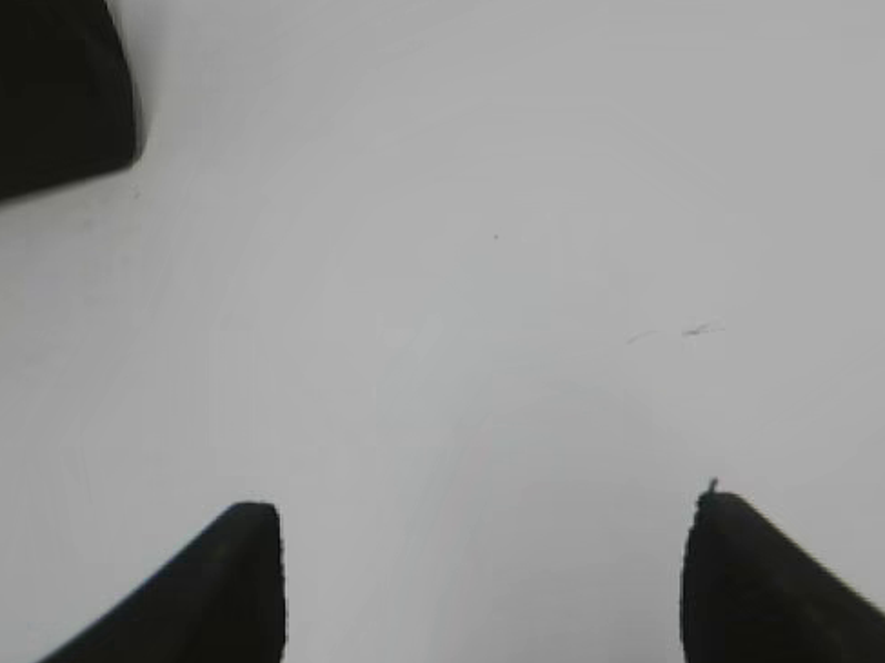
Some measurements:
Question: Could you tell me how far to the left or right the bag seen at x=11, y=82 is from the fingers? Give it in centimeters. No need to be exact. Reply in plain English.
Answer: The lateral offset of the bag seen at x=11, y=82 from the gripper fingertips is 16 centimeters left.

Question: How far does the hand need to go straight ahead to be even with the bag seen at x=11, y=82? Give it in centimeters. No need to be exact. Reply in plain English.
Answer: The along-axis distance from the fingertips to the bag seen at x=11, y=82 works out to 23 centimeters.

